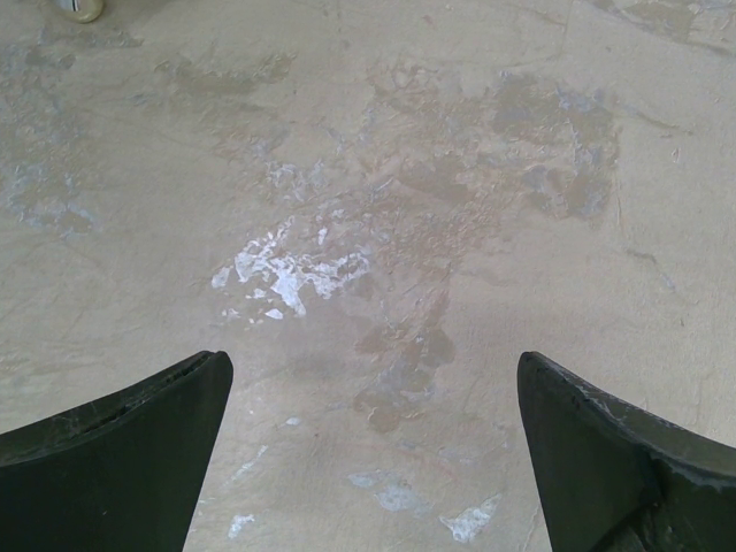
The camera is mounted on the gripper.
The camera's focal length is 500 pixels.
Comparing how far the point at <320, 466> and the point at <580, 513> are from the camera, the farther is the point at <320, 466>.
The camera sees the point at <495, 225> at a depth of 10.2 inches.
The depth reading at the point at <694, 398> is 9.5 inches.
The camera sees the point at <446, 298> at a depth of 9.9 inches.
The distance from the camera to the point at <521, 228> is 10.2 inches.
